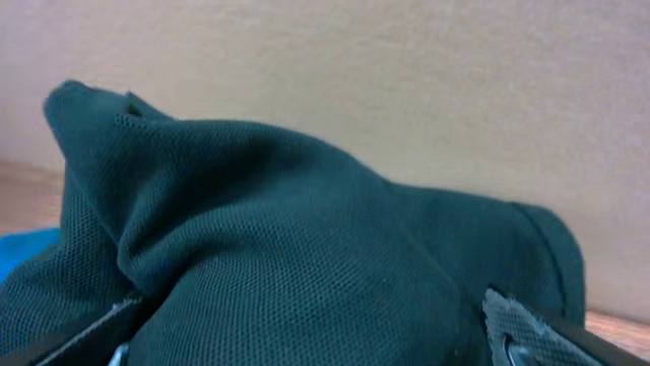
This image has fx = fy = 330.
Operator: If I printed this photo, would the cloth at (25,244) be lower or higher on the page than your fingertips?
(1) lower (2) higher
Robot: 2
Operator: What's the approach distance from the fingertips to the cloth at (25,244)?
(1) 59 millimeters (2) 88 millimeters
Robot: 1
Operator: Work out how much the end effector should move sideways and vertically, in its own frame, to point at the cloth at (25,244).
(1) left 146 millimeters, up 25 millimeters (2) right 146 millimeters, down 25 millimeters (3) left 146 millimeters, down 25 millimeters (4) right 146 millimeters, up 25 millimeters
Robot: 3
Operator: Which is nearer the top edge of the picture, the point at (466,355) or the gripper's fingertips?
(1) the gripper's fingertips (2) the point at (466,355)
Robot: 1
